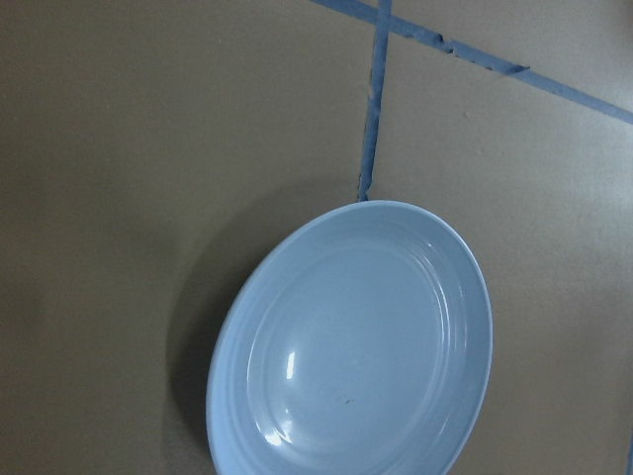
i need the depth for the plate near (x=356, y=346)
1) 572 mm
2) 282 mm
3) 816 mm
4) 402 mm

2)

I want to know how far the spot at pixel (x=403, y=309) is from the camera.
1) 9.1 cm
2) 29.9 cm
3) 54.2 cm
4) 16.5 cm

2)

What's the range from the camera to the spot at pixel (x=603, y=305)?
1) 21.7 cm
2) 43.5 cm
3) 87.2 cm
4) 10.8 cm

2)

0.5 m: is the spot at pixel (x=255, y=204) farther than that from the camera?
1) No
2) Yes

1)

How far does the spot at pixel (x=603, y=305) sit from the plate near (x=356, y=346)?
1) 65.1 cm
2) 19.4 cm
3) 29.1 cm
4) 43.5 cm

3)

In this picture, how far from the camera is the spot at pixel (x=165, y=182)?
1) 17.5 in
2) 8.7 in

2)

